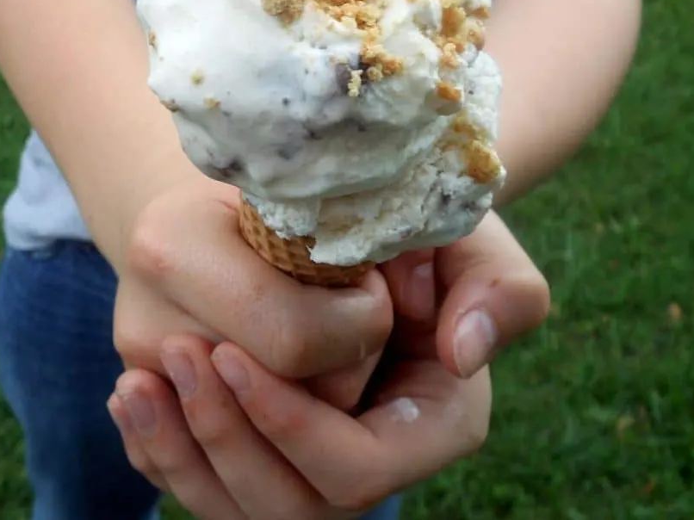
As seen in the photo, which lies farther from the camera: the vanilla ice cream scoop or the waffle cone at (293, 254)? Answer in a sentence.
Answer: Of the vanilla ice cream scoop and the waffle cone at (293, 254), the more distant from the viewpoint is the waffle cone.
